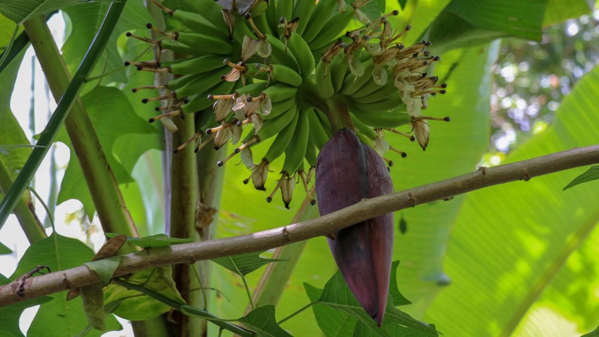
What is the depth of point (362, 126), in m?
2.144
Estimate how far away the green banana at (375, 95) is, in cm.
205.3
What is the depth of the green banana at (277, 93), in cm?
202.3
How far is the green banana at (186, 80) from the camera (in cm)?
211.3
